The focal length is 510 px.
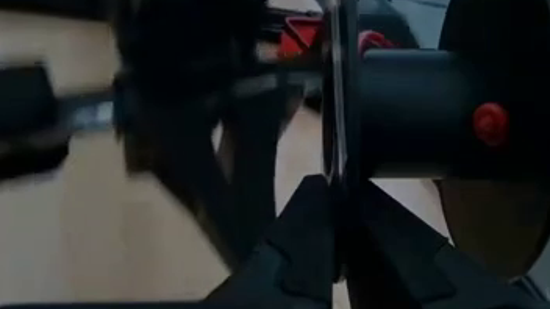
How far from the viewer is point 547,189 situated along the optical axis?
99mm

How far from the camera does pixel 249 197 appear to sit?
0.191 metres

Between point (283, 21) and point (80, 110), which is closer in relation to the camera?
point (80, 110)

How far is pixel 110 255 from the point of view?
1.330 ft

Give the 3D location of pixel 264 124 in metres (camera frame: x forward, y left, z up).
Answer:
(0.196, 0.004, 0.012)

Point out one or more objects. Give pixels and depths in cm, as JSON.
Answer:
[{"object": "black spool", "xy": [457, 116], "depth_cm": 11.0}]

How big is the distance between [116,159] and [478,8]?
1.334 ft

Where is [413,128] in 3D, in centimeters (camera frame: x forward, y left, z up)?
(11.0, -3.0, 0.6)

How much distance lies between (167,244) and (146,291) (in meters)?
0.047

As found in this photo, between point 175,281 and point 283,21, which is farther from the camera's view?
point 283,21

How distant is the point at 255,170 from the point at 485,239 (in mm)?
94

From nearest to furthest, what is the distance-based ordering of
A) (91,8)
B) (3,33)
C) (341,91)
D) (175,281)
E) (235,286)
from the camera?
(235,286) → (341,91) → (175,281) → (3,33) → (91,8)

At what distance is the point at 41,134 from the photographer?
0.586ft

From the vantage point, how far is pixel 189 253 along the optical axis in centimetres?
43.3

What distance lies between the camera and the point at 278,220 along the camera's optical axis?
82mm

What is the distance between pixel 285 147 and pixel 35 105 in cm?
42.2

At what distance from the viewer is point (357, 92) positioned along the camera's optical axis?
0.093 metres

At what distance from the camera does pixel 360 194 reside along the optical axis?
0.305 ft
